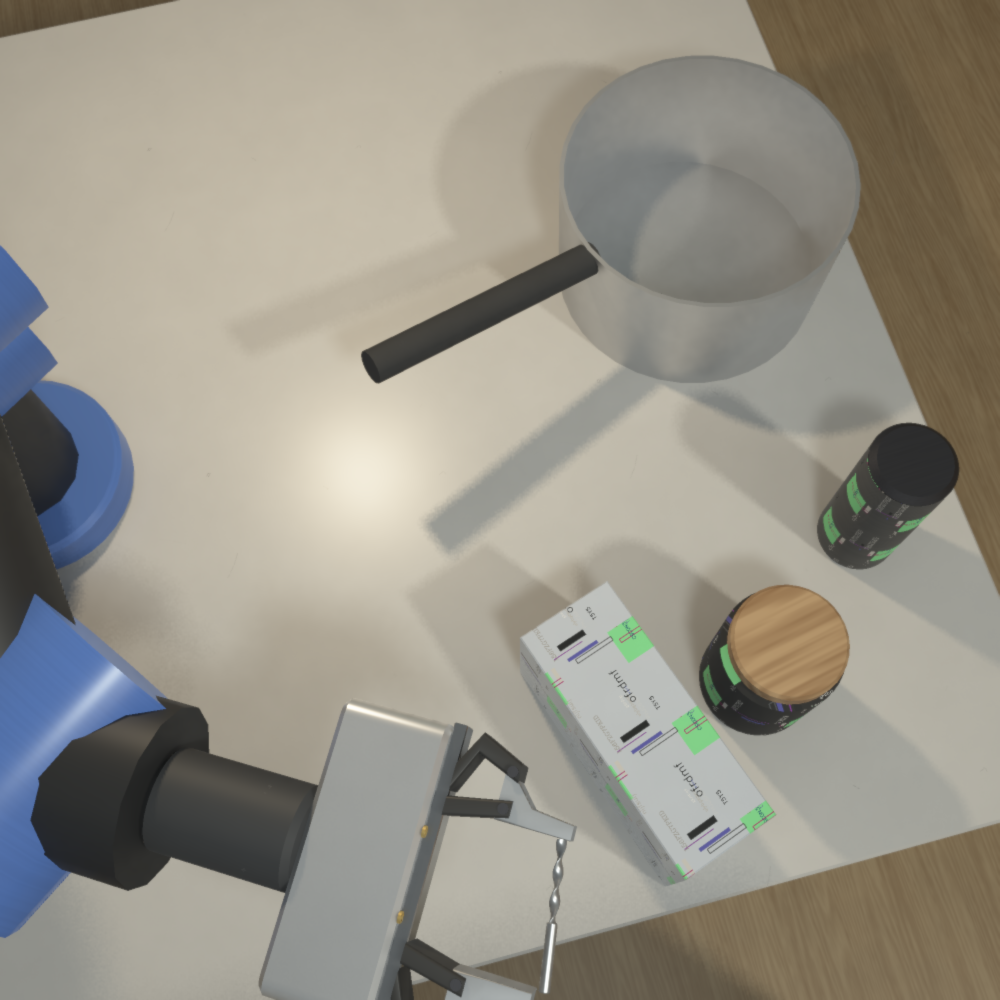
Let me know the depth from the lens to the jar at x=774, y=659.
Looks like 0.659 metres.

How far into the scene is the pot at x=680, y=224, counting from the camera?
Around 0.889 metres.

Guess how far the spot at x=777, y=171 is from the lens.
I'd say 0.873 metres.

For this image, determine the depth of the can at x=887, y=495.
Its depth is about 0.675 metres.

